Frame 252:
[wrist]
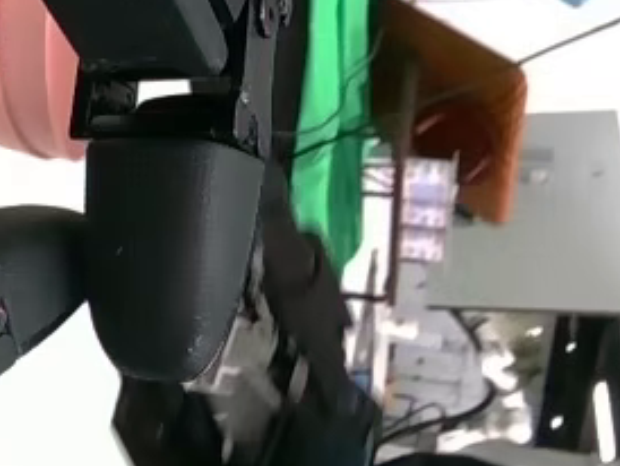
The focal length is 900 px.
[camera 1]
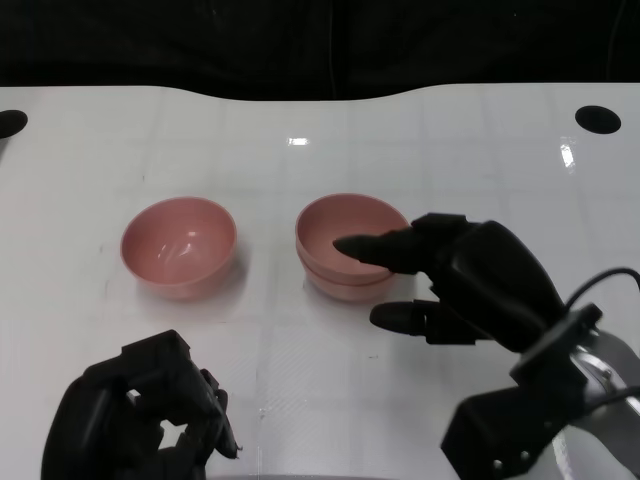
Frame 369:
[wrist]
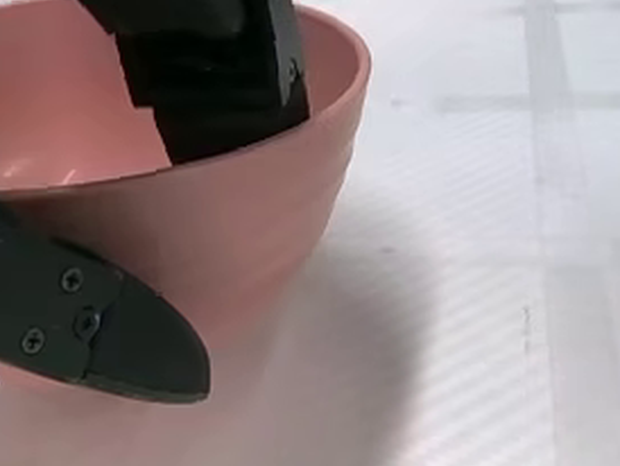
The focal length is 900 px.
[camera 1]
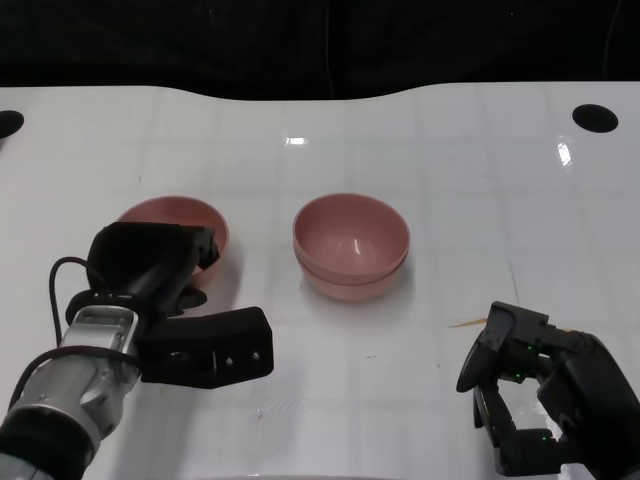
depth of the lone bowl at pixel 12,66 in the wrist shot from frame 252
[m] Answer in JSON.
{"answer_m": 0.329}

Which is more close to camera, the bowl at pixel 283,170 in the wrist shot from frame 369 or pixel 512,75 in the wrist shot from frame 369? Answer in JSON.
{"answer": "bowl at pixel 283,170 in the wrist shot from frame 369"}

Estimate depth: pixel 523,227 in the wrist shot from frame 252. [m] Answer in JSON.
{"answer_m": 1.579}

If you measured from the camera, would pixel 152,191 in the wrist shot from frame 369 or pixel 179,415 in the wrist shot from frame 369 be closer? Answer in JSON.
{"answer": "pixel 152,191 in the wrist shot from frame 369"}

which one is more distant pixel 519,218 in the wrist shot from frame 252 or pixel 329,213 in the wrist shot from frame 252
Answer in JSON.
{"answer": "pixel 519,218 in the wrist shot from frame 252"}

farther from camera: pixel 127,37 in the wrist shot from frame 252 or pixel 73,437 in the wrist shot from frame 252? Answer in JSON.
{"answer": "pixel 73,437 in the wrist shot from frame 252"}

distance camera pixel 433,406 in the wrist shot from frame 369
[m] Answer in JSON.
{"answer_m": 0.183}

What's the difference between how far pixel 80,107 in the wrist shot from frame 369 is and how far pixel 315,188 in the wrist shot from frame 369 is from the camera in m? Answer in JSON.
{"answer_m": 0.073}

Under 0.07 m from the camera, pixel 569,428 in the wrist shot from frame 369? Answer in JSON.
{"answer": false}

